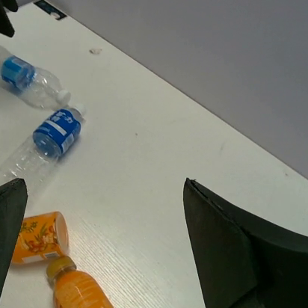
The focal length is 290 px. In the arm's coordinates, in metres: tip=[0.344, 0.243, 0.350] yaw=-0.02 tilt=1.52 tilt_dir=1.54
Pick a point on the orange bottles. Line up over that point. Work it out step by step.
Orange bottles: at (38, 237)
Going straight down, the gripper lands at: (91, 293)
Error right in the image ≈ -0.076 m
Error up in the image ≈ 0.065 m
Image right, in the arm's axes = (cos(yaw), sin(yaw)) = (cos(-0.02), sin(-0.02)) = (1.000, -0.020)
Image up, in the arm's axes = (-sin(yaw), cos(yaw)) = (0.020, 1.000)
Move = error right × image right + error up × image up = -0.076 × (1.000, -0.020) + 0.065 × (0.020, 1.000) = (-0.075, 0.067) m
Goal = tip + move = (0.344, 0.243) + (-0.075, 0.067) = (0.269, 0.310) m
Distance to move = √((-0.075)² + 0.067²) = 0.101 m
Lined up to begin with (within 0.02 m)? 0.101 ≥ 0.02, so no
